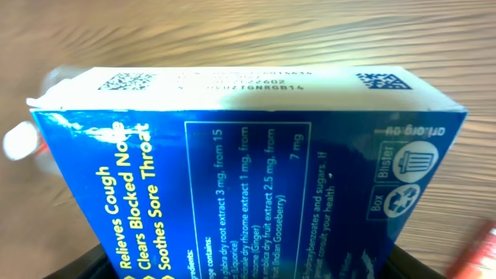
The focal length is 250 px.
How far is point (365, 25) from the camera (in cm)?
31.6
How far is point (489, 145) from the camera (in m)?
0.28
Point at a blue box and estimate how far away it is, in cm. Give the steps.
Location: (249, 171)
Edge pixels: (63, 173), (433, 172)
Size in pixels = √((433 - 63)² + (173 - 172)²) = 370 px
Actual size ≈ 7.5 cm
Depth = focal length · actual size / size in pixels = 250 · 7.5 / 370 = 5.1 cm
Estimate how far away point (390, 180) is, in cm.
5.0
